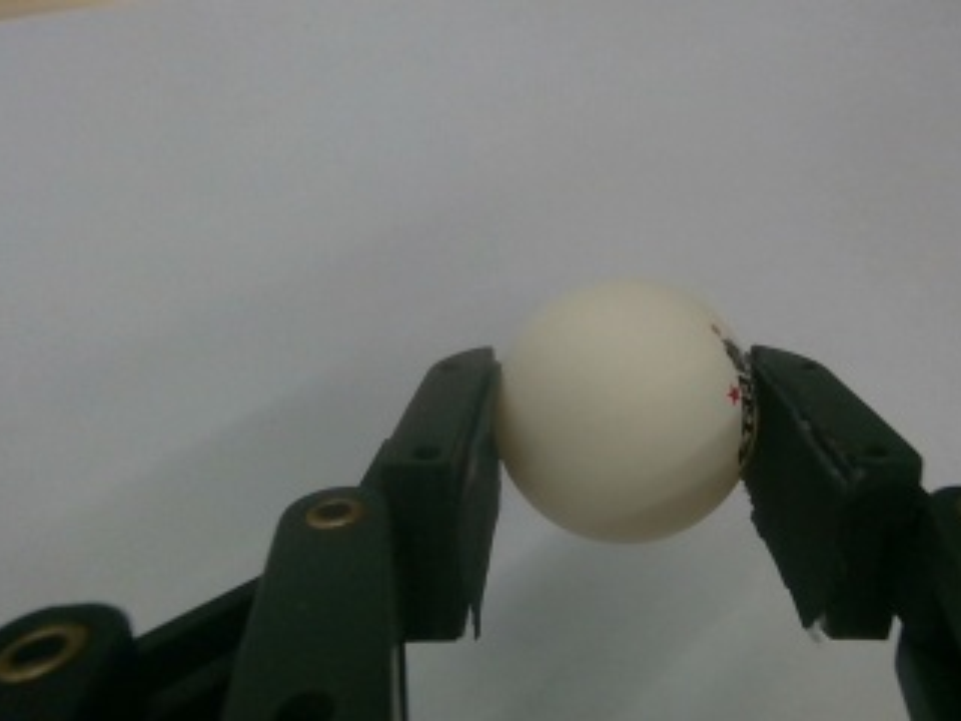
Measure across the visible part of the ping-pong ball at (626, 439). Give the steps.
True size ≈ 3.1 cm
Edge pixels: (626, 283), (626, 539)
Size in pixels = 539 − 283 = 256 px
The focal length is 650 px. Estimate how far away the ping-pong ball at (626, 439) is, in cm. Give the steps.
Distance = focal length × true size ÷ size in pixels = 650 × 3.1 ÷ 256 = 7.9 cm
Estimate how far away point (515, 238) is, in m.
0.218
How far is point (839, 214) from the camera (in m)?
0.254
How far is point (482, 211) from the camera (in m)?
0.223
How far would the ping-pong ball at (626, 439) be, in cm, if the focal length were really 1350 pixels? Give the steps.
Distance = focal length × true size ÷ size in pixels = 1350 × 3.1 ÷ 256 = 16.3 cm
